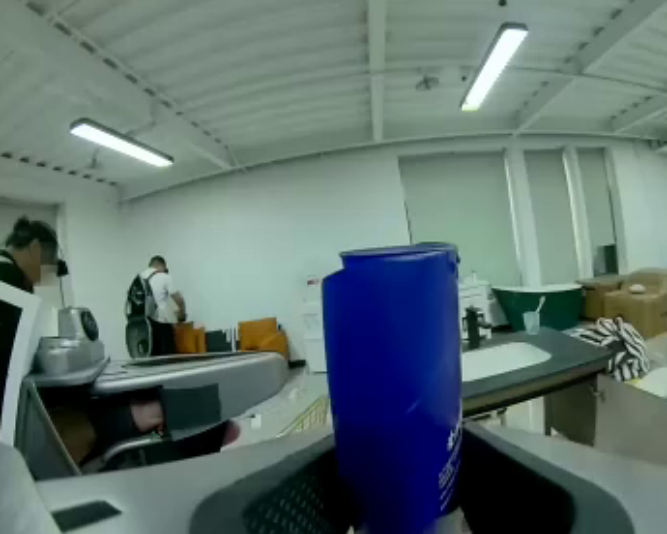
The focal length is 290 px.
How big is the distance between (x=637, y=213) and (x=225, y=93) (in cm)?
551.2

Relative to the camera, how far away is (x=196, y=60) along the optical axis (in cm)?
195.0

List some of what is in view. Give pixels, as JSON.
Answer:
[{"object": "tall blue bottle", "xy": [393, 436]}]

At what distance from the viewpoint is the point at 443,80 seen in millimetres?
2426

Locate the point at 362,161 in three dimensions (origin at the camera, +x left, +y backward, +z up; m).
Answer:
(-0.336, -3.690, 1.368)

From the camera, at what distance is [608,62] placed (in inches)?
65.43

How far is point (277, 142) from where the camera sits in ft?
11.92

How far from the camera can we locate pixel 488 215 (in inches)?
138.76

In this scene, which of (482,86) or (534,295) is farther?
(534,295)

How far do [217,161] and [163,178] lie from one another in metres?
1.08

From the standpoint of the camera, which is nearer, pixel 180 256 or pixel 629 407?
pixel 629 407

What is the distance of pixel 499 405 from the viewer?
2.508 ft

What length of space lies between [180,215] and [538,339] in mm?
4363

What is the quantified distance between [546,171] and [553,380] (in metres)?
3.88

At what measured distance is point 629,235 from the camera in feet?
9.40

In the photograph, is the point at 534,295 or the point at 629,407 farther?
the point at 534,295

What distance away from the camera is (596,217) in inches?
124.19

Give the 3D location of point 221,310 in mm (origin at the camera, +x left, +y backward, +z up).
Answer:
(1514, -3951, -563)
